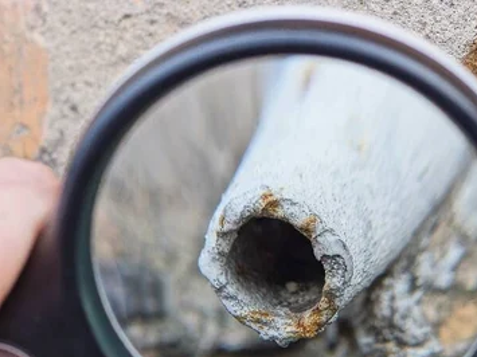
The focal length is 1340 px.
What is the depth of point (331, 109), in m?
0.28
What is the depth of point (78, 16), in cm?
34.0
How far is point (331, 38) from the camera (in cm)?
21.3
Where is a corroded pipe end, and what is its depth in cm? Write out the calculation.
Position in the image: (276, 266)
Opposite edges: (219, 207), (328, 324)
Apparent size = sqrt((328 - 219)**2 + (324 - 207)**2) = 160 px
Actual size ~ 3.2 cm
Distance from the camera = focal length * actual size / apparent size = 1340 * 3.2 / 160 = 26.8 cm
